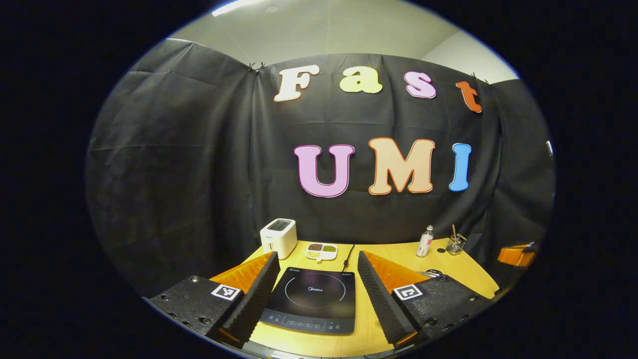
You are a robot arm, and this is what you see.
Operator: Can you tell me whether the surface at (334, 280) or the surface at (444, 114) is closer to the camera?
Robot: surface at (334, 280)
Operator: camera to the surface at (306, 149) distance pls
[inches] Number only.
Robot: 34.4
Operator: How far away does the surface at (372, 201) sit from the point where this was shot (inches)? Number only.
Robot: 31.9
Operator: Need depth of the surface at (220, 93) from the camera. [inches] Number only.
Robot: 26.4
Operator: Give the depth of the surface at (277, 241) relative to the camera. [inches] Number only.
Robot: 25.3
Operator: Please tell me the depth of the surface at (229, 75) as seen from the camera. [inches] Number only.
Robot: 27.2
